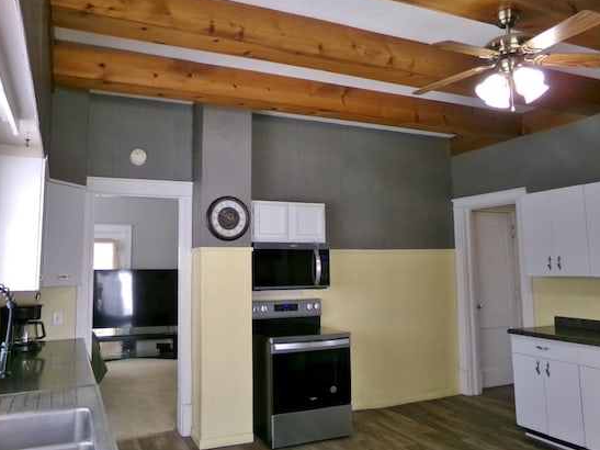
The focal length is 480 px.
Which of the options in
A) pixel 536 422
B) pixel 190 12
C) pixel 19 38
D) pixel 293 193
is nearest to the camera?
pixel 19 38

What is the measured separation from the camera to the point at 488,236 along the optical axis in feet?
18.9

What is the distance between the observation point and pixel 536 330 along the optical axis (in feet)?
13.5

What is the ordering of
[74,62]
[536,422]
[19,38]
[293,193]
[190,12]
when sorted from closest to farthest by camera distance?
1. [19,38]
2. [190,12]
3. [74,62]
4. [536,422]
5. [293,193]

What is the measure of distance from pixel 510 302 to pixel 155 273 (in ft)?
17.0

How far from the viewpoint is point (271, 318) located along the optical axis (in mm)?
4416

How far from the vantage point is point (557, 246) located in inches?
161

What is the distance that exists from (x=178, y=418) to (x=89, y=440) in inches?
111

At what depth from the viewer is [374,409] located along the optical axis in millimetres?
4875

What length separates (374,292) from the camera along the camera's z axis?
5.05 metres

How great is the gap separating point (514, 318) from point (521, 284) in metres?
1.29

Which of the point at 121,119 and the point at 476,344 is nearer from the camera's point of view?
the point at 121,119

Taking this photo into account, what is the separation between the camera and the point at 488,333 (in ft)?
18.7

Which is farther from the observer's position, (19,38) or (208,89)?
(208,89)

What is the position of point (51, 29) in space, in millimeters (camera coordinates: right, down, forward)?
(-1432, -1126, 2680)

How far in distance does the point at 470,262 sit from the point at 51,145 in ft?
14.3

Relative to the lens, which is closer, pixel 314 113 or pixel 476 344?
pixel 314 113

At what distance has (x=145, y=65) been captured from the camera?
10.8ft

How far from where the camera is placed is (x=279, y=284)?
14.2 feet

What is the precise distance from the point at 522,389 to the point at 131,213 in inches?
248

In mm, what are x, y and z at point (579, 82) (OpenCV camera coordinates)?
(2228, -1134, 3839)

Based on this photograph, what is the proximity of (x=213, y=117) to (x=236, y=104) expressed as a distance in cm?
41

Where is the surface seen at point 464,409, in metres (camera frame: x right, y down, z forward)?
(1.64, 1.84, 4.84)
